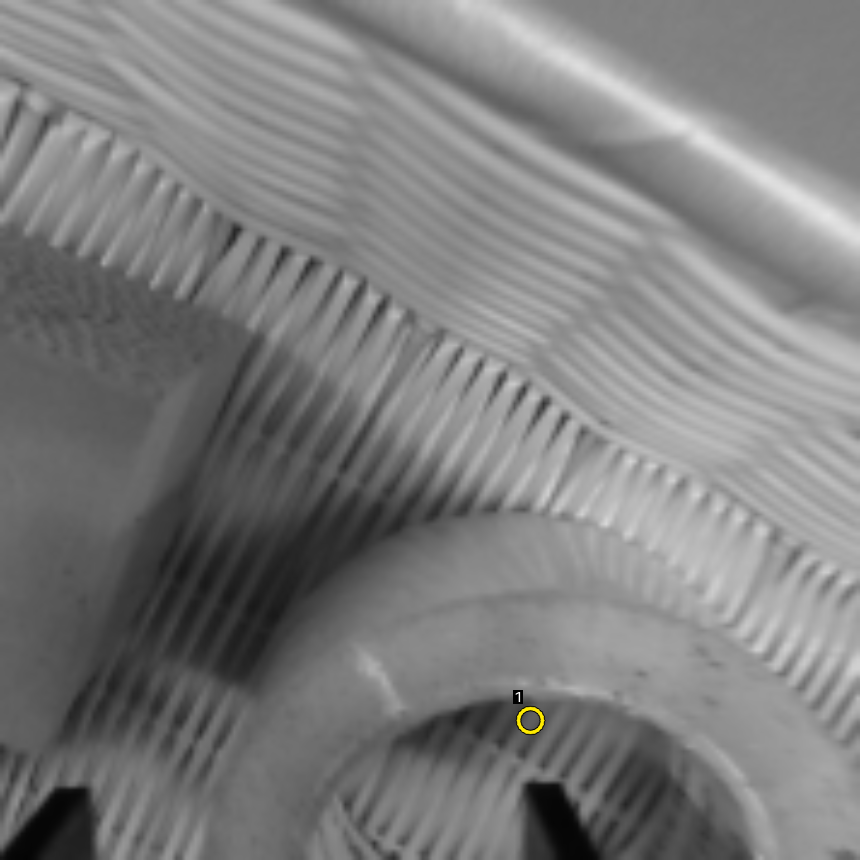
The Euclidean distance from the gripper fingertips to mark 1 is 2.0 in.
